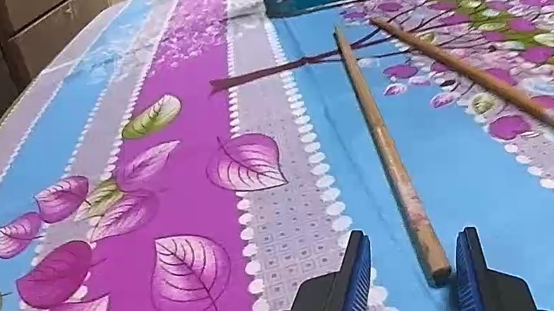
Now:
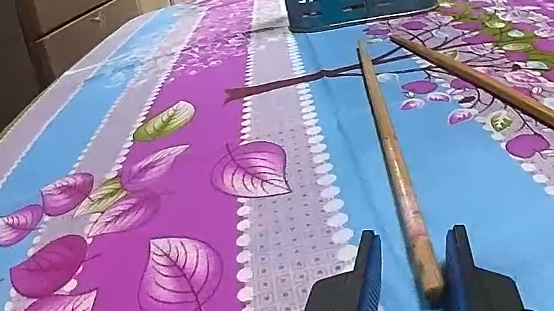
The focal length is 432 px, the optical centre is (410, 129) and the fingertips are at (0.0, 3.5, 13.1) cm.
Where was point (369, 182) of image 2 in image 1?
[362, 167]
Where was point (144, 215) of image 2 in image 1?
[145, 215]
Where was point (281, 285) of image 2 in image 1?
[289, 275]
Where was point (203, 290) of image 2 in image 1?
[215, 286]
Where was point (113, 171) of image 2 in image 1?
[107, 172]
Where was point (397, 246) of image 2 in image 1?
[398, 231]
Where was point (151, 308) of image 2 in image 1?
[165, 308]
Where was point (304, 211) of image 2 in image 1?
[303, 201]
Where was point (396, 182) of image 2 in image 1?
[389, 168]
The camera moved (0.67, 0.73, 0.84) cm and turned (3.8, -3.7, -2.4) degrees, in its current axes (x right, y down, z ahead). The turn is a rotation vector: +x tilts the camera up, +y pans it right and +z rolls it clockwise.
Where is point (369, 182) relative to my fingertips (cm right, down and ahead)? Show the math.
In image 1: (362, 167)
Lens distortion: small
Without the rotation = (362, 167) rotated by (-3.8, 3.7, 2.4) degrees = (388, 194)
Parallax in x = 388 − 369 = 19 px
Pixels from centre = 388 − 410 = -22 px
Depth = (focal length × move right − pixels from centre × move ahead) ÷ parallax = (432 × 0.67 − (-22) × 0.84) ÷ 19 = (289.44 − (-18.48)) ÷ 19 = 307.92 ÷ 19 = 16.2 cm
Right of the camera = (x − centre x) × depth ÷ focal length = (369 − 410) × 16.2 ÷ 432 = -1.5 cm
Down from the camera = (y − centre y) × depth ÷ focal length = (182 − 129) × 16.2 ÷ 432 = 2.0 cm
Offset = (right, down, depth) − fingertips = (-1.5, 2.0, 16.2) − (0.0, 3.5, 13.1) = (-1.5, -1.5, 3.1) cm
Would closing now pinch that exact spot? no
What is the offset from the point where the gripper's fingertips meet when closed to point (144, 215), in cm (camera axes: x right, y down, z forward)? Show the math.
In image 1: (145, 215)
Lens distortion: noticeable, but triangulation still works here
Without the rotation = (145, 215) rotated by (-3.8, 3.7, 2.4) degrees = (175, 231)
Parallax in x = 175 − 144 = 31 px
Pixels from centre = 175 − 410 = -235 px
Depth = (focal length × move right − pixels from centre × move ahead) ÷ parallax = (432 × 0.67 − (-235) × 0.84) ÷ 31 = (289.44 − (-197.4)) ÷ 31 = 486.84 ÷ 31 = 15.7 cm
Right of the camera ≈ -11.4 cm
Down from the camera ≈ 3.7 cm
Offset = (right, down, depth) − fingertips = (-11.4, 3.7, 15.7) − (0.0, 3.5, 13.1) = (-11.4, 0.2, 2.6) cm
Would closing now pinch that exact spot? no
